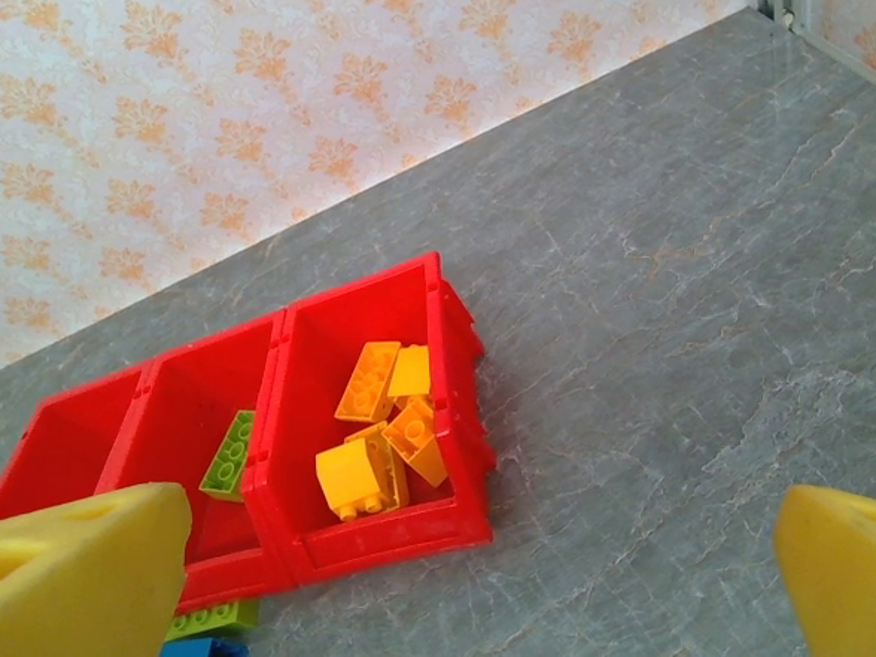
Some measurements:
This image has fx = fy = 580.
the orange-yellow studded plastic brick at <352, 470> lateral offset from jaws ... 3.0 inches left.
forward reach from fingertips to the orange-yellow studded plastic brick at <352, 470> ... 7.5 inches.
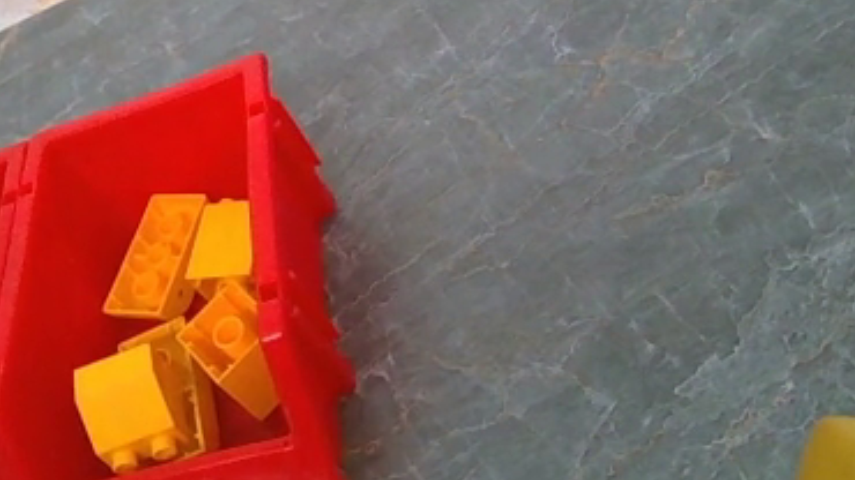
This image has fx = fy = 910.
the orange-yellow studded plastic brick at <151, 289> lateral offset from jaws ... 3.4 inches left.
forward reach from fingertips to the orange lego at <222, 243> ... 10.2 inches.
